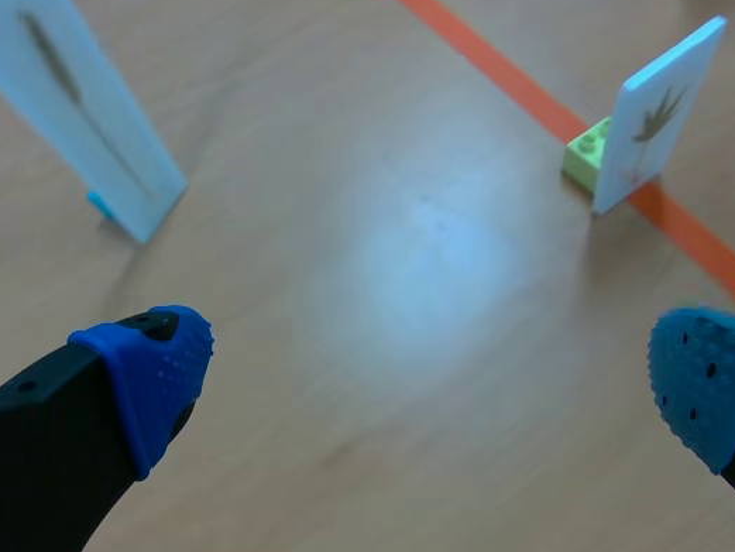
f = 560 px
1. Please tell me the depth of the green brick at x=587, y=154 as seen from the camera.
~29.4 centimeters.
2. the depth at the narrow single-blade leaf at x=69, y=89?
~24.0 centimeters.
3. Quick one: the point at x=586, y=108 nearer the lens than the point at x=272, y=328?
No.
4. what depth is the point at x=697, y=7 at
~36.0 centimeters.
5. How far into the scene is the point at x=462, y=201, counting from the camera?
~30.9 centimeters.
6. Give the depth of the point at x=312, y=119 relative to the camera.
~34.6 centimeters.
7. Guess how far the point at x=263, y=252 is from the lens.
~30.7 centimeters.
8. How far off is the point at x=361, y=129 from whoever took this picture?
~33.9 centimeters.
